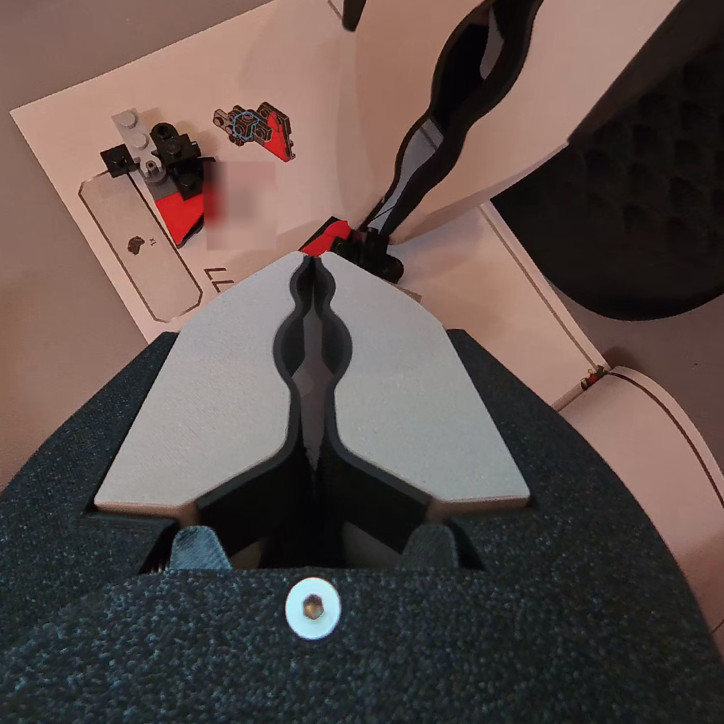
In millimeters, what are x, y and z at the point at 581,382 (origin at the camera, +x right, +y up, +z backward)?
(74, -4, -169)

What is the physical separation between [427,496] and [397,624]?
0.019 m

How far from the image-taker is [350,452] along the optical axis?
0.074m

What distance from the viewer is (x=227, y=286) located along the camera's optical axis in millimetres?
144

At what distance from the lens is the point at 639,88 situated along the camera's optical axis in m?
0.106

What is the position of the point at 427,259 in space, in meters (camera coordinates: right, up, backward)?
(0.022, 0.038, -0.160)

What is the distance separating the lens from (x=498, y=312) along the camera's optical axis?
0.539 feet

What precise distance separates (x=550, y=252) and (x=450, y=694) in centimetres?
14.3

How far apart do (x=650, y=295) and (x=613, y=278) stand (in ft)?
0.044

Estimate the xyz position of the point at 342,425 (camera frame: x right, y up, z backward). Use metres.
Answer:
(-0.004, -0.009, -0.078)

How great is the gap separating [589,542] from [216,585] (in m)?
0.047

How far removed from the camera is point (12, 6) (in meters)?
0.129

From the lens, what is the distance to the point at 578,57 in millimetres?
101

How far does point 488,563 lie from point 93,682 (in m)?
0.045

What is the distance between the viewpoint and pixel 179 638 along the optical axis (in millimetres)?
51

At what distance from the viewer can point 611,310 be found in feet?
0.551

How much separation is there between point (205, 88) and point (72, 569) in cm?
15.1

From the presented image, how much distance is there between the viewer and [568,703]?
0.051 m
